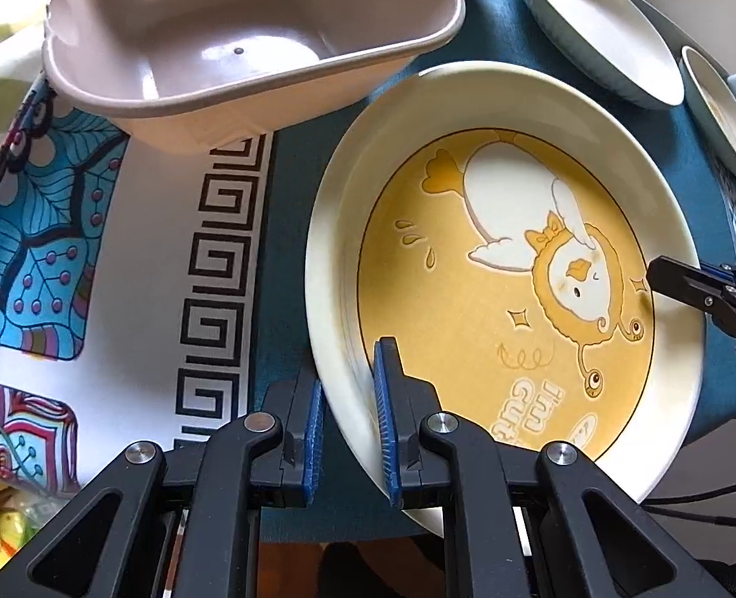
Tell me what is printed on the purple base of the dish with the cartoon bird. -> The base is yellow, not purple; it shows a cartoon duck and some lettering.
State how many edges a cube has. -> A cube has twelve edges.
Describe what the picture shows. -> A black gripper holds its jaws around the rim of a round dish with a cartoon duck on it, on a table with a patterned cloth and other containers.
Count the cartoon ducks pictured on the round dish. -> There is one cartoon duck on the dish.
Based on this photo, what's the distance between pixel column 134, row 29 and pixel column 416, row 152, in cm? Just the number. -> 14.9
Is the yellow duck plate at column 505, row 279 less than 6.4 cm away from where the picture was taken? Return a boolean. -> False
